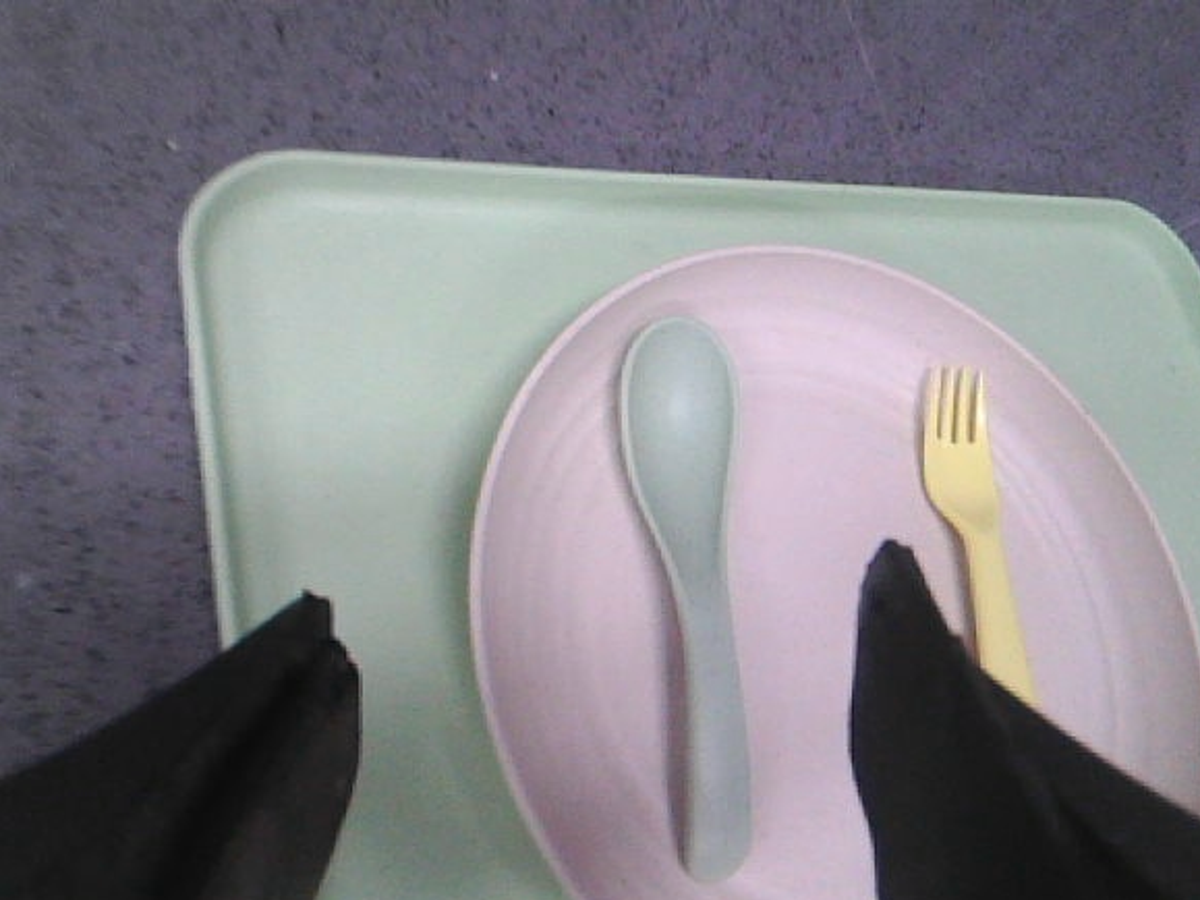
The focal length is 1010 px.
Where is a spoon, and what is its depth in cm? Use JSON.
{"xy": [676, 388], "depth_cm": 28.3}
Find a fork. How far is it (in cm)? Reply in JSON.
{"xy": [956, 446], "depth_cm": 33.7}
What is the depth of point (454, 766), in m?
0.245
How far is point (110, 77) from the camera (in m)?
0.279
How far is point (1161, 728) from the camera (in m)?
0.311
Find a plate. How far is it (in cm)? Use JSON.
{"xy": [832, 336], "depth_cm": 33.2}
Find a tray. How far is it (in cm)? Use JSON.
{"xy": [376, 299], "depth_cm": 28.2}
